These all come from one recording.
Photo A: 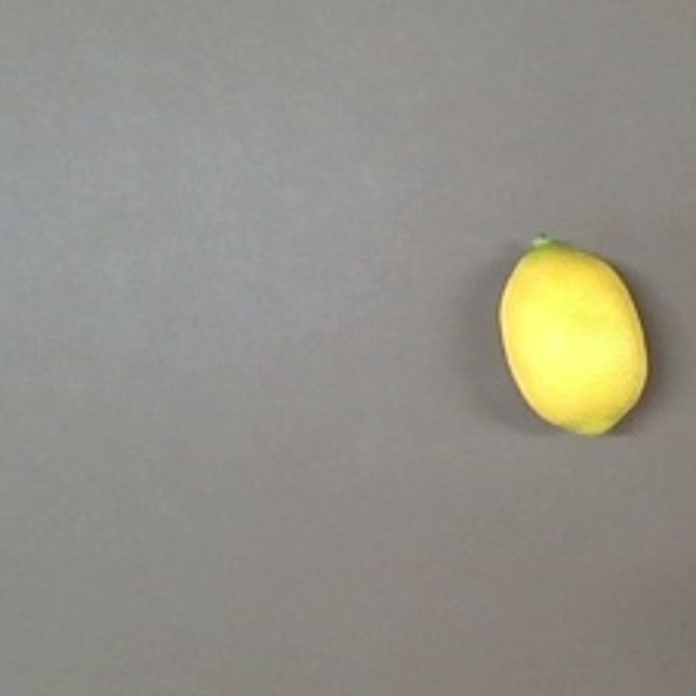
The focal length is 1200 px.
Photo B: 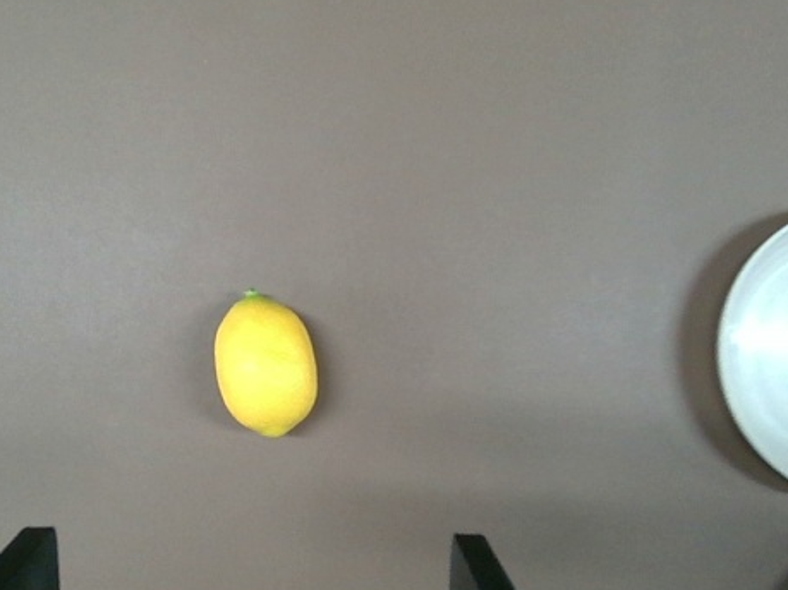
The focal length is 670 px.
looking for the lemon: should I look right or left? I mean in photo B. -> left
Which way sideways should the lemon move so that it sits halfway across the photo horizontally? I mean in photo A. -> left
